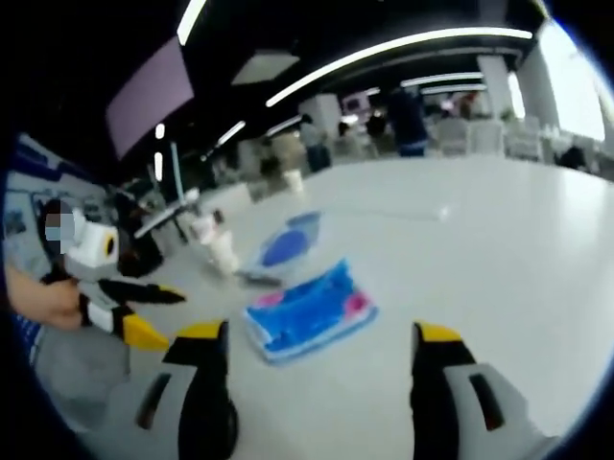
The distance from the camera to the cup at 223,251 exceeds that to the blue-and-pink pack at 309,309 by 5.1in.
Behind the surface at 421,223, at a greater camera distance, sits the surface at 438,194, by 3.4in.
Along the camera's viewing axis, the surface at 305,326 is 8.3in out.
